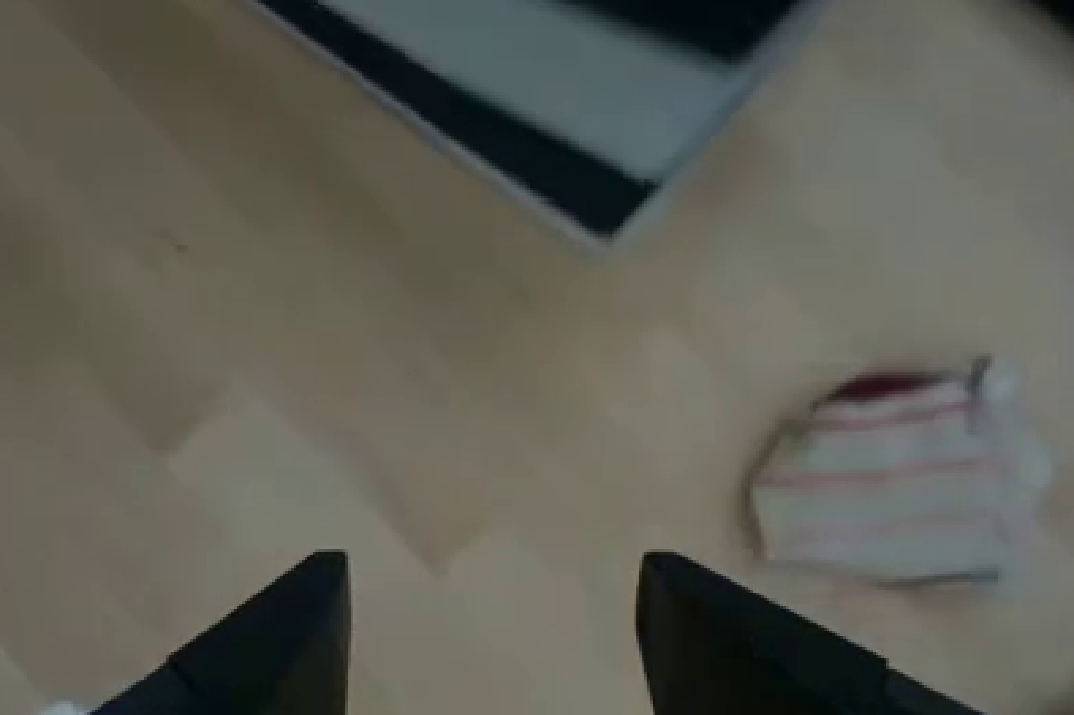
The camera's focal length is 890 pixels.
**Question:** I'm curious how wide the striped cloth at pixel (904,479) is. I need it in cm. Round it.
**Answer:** around 8 cm

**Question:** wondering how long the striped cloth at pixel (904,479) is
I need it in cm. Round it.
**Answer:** around 11 cm

